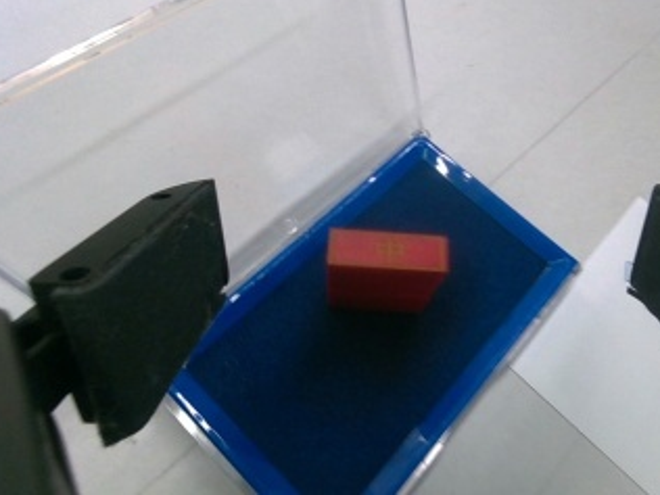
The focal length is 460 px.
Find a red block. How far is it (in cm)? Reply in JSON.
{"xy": [387, 266], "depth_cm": 11.9}
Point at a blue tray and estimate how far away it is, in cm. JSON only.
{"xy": [322, 393], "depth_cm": 14.4}
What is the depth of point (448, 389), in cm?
15.0
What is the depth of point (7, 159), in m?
0.179
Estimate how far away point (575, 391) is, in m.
0.170
